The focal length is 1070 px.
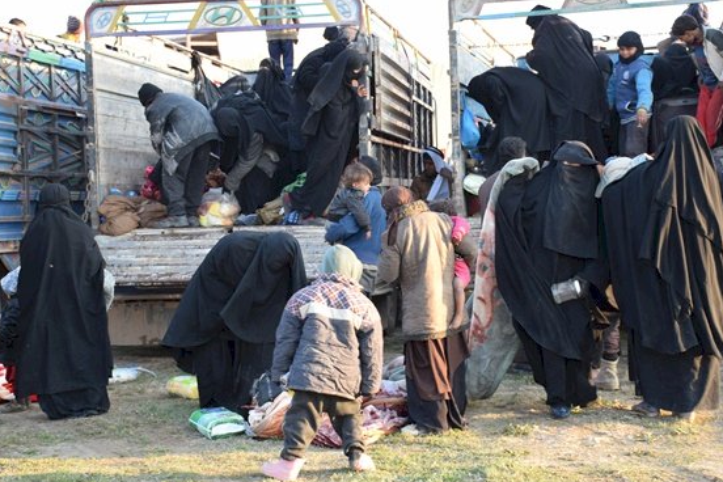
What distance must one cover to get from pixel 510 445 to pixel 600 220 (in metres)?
1.44

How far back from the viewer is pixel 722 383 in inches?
262

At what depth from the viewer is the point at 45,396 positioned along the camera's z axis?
21.0ft

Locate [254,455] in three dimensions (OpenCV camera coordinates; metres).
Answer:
(-0.52, 1.05, 5.25)

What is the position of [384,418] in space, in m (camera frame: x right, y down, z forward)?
(0.12, 0.94, 5.69)

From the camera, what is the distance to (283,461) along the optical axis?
4690 mm

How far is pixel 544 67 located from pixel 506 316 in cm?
301

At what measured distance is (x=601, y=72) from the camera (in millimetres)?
8525

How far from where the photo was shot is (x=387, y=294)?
847 cm

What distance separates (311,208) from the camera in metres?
8.91

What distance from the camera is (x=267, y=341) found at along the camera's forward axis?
20.2ft

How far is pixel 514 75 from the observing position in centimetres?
851

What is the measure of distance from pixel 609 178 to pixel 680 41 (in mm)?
3591

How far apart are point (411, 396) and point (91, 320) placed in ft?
7.06

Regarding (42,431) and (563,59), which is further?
(563,59)

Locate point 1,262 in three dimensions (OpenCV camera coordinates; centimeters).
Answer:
(-319, 19, 953)

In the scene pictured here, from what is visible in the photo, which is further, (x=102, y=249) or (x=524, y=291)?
(x=102, y=249)

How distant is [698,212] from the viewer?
5.57 metres

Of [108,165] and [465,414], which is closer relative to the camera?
[465,414]

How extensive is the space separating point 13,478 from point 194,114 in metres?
4.44

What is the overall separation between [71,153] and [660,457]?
7.36m
